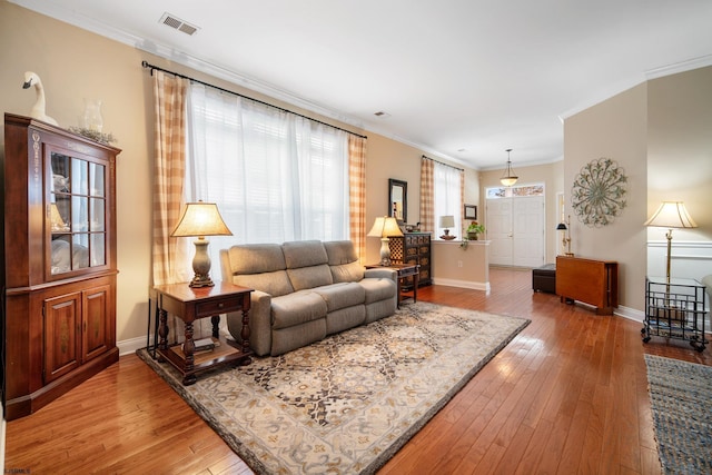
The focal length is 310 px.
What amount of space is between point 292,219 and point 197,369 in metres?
2.17

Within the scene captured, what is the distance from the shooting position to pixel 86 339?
93.9 inches

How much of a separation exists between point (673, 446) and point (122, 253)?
13.4 feet

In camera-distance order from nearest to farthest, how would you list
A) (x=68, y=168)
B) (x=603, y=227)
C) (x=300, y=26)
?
(x=68, y=168) < (x=300, y=26) < (x=603, y=227)

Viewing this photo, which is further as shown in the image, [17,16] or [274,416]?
[17,16]

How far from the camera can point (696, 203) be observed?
11.4 feet

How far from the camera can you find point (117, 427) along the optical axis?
181cm

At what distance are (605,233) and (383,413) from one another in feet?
13.6

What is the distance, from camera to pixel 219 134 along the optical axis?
3.41 m

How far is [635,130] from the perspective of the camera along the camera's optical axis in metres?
3.86

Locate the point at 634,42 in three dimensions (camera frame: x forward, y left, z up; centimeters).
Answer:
(302, -269, 188)

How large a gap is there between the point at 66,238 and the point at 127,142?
1051mm

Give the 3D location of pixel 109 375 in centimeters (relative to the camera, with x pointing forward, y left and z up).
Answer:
(246, 193, -108)

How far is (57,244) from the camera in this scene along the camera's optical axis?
2217mm

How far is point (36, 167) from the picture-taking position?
2021 mm

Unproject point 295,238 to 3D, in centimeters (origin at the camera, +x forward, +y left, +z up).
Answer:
(412, 80, -1)

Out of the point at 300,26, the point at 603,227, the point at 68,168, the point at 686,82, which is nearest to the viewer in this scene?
the point at 68,168

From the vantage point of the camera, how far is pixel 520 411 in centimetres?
197

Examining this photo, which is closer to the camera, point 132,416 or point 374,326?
point 132,416

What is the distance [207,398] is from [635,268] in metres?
4.88

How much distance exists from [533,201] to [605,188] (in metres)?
4.35

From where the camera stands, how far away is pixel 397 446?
1631mm

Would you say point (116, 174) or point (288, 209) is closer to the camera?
point (116, 174)
